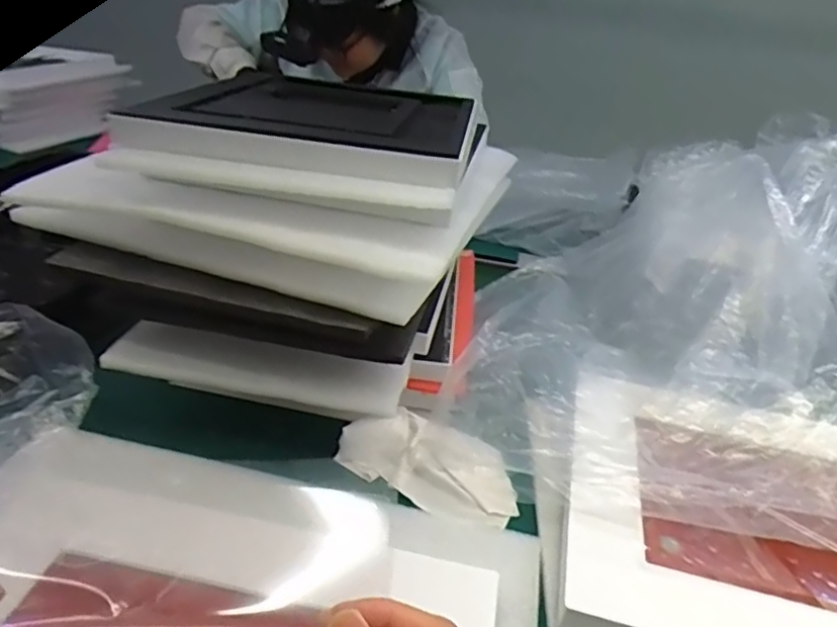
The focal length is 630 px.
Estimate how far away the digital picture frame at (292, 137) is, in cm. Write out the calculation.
Edge pixels: (110, 114), (467, 158)
Physical size ≈ 31.1 cm
Size in pixels = √((467 - 110)² + (158 - 114)²) = 360 px
Depth = focal length × physical size / size in pixels = 630 × 31.1 / 360 = 54.4 cm
